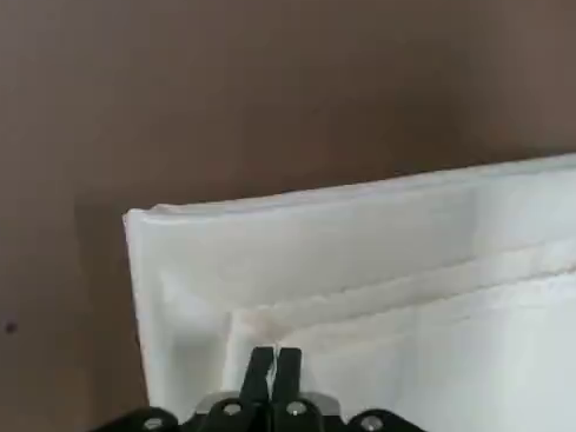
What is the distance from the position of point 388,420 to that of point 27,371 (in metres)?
0.137

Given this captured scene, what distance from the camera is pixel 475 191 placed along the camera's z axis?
0.636ft

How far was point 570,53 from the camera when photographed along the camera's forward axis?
0.212 m

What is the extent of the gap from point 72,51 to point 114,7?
0.074 feet

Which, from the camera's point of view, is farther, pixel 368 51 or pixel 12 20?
pixel 368 51

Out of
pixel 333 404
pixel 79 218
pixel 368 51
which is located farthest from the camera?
pixel 368 51

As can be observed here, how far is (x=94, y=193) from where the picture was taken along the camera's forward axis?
0.172 m

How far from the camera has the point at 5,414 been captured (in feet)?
0.550

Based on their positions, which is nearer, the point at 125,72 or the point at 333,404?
the point at 333,404

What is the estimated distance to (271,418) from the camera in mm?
119

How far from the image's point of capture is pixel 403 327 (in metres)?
0.191

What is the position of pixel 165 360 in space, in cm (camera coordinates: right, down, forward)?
(-4.5, 5.3, 16.8)

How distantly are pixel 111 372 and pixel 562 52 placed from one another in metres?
0.243

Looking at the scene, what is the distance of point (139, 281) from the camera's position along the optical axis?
0.165 m

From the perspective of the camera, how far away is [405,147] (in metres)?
0.195

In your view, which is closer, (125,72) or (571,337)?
(125,72)

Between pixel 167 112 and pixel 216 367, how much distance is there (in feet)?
0.325

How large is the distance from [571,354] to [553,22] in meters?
0.158

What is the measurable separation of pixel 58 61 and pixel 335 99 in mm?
105

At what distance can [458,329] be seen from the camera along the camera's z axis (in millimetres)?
198

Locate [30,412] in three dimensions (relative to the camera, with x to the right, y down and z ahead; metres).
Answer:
(-0.095, 0.073, 0.169)

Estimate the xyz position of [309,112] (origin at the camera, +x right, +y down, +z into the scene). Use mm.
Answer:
(9, -42, 188)

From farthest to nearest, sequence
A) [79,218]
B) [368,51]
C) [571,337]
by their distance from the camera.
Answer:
[571,337], [368,51], [79,218]
